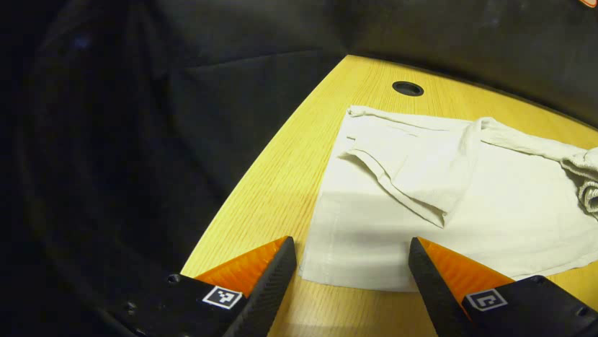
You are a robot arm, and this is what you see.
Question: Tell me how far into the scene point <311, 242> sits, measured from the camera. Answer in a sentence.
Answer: The distance from the camera to point <311, 242> comes out to 157 mm.

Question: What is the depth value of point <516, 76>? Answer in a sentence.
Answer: Relative to the camera, point <516, 76> sits at a depth of 248 mm.

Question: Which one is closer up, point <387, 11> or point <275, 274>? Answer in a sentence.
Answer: Of point <387, 11> and point <275, 274>, the camera is closer to point <275, 274>.

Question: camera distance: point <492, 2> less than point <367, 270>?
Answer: no

